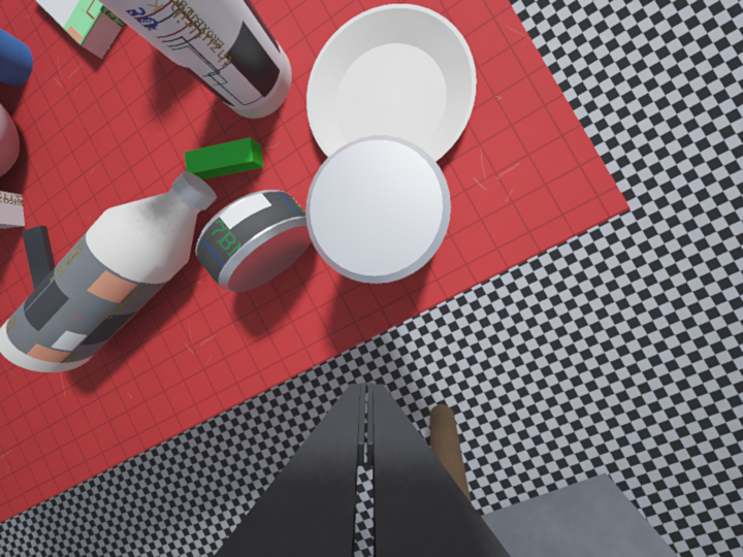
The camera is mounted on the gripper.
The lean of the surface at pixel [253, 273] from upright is 0°.
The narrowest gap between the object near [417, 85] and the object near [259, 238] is 46 mm.
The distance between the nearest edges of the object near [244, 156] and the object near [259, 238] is 52 mm.
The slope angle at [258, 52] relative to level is 90°.
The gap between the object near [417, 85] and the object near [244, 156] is 55 mm.
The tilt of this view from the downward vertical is 11°.
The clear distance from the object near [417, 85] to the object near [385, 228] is 4 mm.
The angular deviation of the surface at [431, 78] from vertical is 90°.
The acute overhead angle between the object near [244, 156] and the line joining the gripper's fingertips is 8°.
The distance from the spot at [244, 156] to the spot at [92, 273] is 152 mm.
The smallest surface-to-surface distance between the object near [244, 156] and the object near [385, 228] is 101 mm.
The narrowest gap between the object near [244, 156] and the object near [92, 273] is 13 mm.
